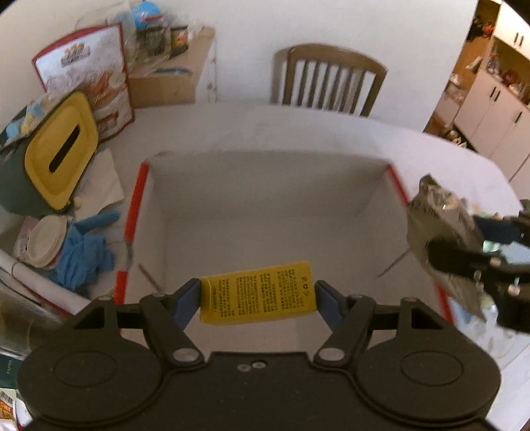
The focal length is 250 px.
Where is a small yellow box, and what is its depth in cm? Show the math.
Location: (256, 292)
Edge pixels: (251, 269), (260, 321)
Span in pixels = √((260 - 251)² + (321 - 269)²) = 53 px
Real span ≈ 3.1 cm
Distance from the camera = focal length · real span / span in pixels = 250 · 3.1 / 53 = 14.6 cm
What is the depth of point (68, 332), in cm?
5.6
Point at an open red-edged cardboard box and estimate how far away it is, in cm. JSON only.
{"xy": [265, 212], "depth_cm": 31.5}
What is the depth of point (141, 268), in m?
0.199
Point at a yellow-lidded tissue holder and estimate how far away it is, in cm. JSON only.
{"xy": [59, 153], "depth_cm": 25.6}
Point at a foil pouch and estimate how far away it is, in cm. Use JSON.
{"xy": [440, 218], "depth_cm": 11.9}
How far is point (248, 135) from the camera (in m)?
0.423
